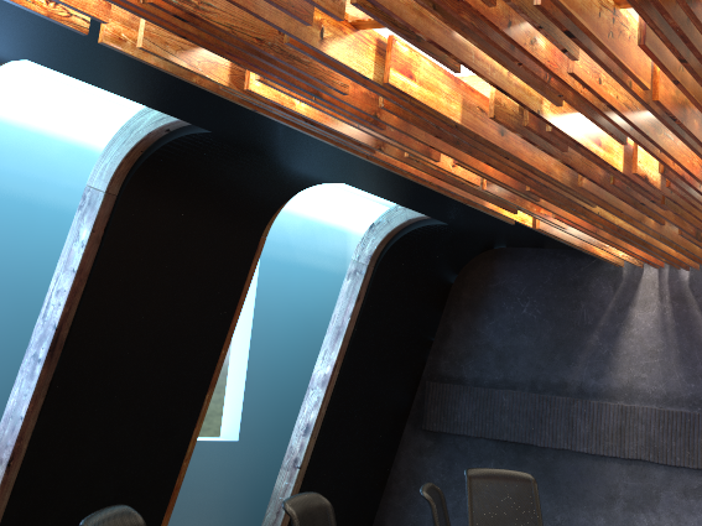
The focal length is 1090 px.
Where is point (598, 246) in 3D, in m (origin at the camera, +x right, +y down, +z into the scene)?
(1.95, -0.14, 8.73)

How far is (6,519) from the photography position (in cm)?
670

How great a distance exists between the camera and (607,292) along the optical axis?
1001 centimetres

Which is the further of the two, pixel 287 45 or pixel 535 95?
pixel 535 95

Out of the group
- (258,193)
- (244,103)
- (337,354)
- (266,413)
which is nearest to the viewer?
(244,103)

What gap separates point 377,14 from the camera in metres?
3.50

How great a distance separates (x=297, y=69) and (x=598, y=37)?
1268 millimetres

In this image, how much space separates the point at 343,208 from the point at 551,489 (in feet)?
11.0

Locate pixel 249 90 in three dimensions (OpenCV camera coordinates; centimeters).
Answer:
(-45, -75, 471)

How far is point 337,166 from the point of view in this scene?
23.0 feet

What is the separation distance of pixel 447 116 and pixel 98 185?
2.63 m

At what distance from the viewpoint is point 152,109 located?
21.1 feet

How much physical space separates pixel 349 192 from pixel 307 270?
1.10 metres

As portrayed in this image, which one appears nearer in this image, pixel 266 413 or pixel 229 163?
pixel 229 163

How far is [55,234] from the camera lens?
25.6 feet

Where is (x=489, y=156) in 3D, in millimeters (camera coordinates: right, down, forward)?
(720, -555, 5657)

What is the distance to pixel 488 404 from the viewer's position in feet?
34.2

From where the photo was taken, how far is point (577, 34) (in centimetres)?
355

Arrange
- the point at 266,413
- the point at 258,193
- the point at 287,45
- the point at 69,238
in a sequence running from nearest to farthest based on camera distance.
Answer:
the point at 287,45 < the point at 69,238 < the point at 258,193 < the point at 266,413

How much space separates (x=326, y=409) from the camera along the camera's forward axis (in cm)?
950

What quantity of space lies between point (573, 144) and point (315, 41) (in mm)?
1751

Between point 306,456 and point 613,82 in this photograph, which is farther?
point 306,456

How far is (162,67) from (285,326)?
6.13 m
